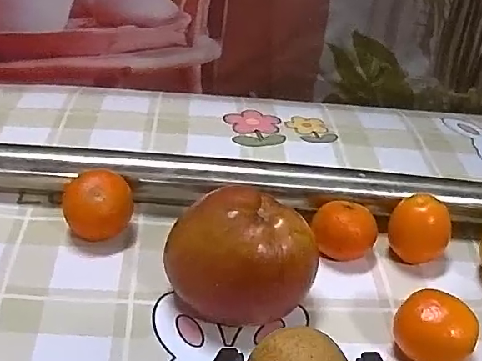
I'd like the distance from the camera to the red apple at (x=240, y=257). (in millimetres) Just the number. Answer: 247
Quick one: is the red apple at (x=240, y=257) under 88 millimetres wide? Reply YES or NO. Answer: YES
